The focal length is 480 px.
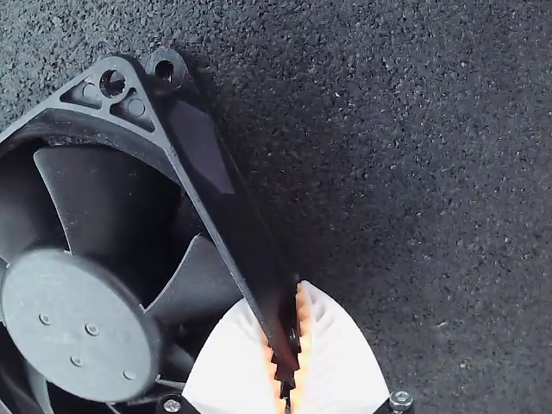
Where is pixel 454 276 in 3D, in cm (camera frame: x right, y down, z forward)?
(4.5, 1.6, 11.7)

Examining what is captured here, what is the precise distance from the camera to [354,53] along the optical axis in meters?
0.10

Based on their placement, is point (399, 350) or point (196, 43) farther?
point (399, 350)

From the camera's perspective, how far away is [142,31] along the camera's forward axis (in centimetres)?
9.9

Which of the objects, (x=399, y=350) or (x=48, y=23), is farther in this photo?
(x=399, y=350)

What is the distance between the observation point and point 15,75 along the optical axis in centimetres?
10.4

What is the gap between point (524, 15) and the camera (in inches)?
3.53

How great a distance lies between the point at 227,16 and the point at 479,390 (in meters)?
0.13

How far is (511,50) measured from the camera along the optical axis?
9.4 cm

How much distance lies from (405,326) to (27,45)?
12.9 centimetres

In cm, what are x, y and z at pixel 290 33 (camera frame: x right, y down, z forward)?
(0.2, -4.0, 9.7)

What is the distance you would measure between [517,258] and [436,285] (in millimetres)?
24

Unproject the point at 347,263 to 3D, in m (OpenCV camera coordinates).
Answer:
(0.016, 0.011, 0.118)

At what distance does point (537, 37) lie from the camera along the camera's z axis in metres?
0.09

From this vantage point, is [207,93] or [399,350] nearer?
[207,93]

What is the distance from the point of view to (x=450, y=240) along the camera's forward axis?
11.3 cm

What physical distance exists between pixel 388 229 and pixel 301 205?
0.072ft

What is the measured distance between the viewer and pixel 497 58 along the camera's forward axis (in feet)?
0.31

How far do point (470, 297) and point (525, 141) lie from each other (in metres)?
0.04

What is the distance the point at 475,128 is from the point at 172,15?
0.246 feet

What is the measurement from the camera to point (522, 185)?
106 mm
